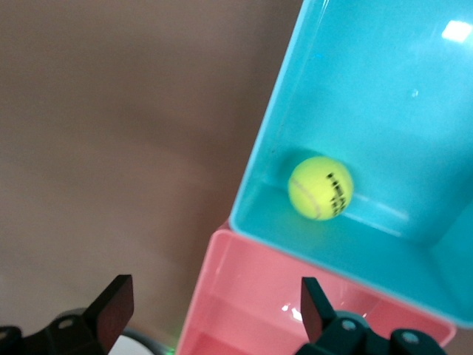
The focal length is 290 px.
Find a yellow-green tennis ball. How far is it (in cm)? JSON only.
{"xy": [321, 183], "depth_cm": 28.7}
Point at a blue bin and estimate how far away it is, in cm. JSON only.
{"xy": [373, 92], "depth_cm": 29.8}
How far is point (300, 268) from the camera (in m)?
0.412
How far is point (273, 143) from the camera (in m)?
0.329
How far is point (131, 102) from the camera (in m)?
0.361
